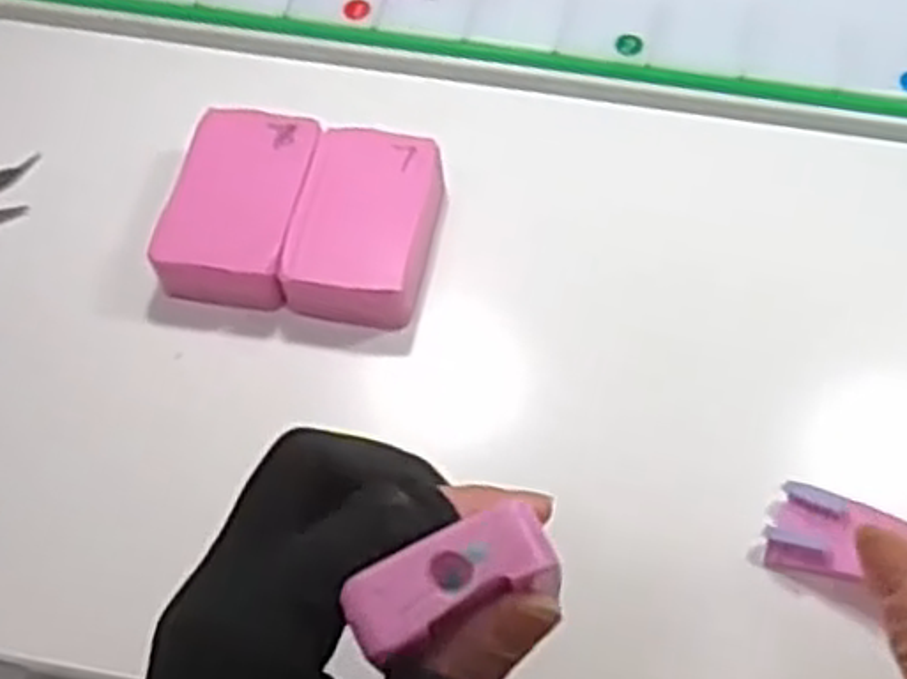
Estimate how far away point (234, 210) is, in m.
0.409
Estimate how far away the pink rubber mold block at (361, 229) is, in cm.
41.6
